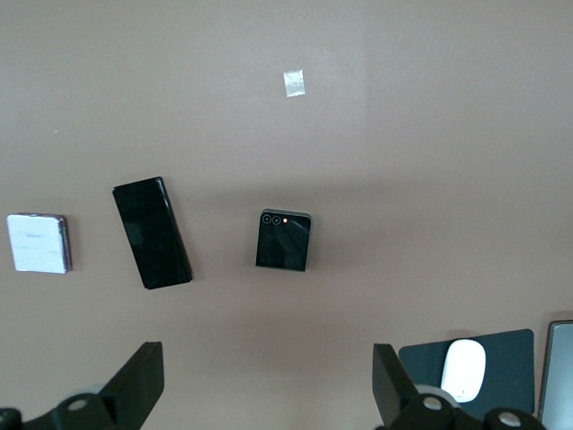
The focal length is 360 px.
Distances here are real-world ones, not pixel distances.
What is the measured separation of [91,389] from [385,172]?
0.59 m

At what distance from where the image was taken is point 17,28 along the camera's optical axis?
0.45 meters

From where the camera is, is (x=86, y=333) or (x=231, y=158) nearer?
(x=231, y=158)

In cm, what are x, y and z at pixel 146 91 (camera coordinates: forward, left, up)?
(46.8, 18.4, 16.2)

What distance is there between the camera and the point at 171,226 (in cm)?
50.8

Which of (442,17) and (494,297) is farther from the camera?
(494,297)

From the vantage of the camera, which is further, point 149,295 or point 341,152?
point 149,295

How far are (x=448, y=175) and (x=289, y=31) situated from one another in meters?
0.28

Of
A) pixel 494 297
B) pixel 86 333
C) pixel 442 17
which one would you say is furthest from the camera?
pixel 86 333

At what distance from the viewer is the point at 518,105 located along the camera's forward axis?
45.6 cm

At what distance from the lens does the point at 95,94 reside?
471 millimetres

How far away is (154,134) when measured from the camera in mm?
483

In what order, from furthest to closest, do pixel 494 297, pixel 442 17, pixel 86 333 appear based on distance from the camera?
pixel 86 333 > pixel 494 297 > pixel 442 17

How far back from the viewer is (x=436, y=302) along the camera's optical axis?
531 mm

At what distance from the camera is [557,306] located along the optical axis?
52.6 cm

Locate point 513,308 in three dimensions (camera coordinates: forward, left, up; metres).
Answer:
(0.529, -0.344, -0.141)

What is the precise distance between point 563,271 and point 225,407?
1.869 ft

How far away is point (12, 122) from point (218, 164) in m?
0.28

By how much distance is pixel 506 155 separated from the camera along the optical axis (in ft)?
1.55

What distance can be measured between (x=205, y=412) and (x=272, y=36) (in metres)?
0.59

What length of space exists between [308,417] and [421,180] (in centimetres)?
43.0

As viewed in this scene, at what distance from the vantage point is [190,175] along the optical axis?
0.50 meters

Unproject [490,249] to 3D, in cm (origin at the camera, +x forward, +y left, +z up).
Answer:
(50.7, -29.6, -5.0)
